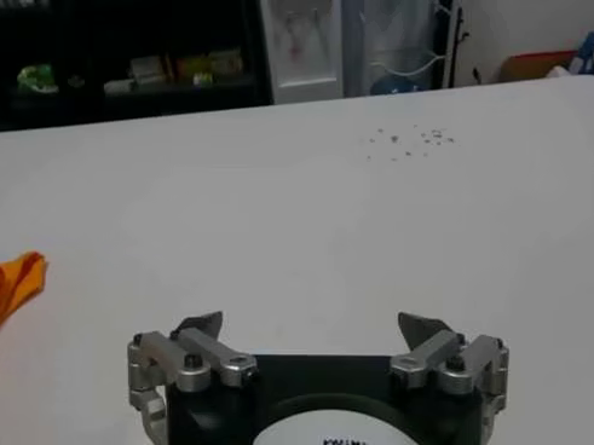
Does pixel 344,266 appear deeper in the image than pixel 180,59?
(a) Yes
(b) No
(b)
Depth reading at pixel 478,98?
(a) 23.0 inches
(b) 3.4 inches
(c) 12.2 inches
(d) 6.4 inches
(a)
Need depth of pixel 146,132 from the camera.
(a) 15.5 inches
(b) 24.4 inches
(b)
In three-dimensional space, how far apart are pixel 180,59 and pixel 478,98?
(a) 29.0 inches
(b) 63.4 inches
(b)
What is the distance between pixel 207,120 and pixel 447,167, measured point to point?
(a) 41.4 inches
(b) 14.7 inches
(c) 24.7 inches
(b)
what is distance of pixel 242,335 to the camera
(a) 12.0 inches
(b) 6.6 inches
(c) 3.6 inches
(a)
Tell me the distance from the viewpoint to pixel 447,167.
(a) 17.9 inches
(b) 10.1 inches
(a)
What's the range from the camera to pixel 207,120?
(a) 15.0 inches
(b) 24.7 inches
(b)
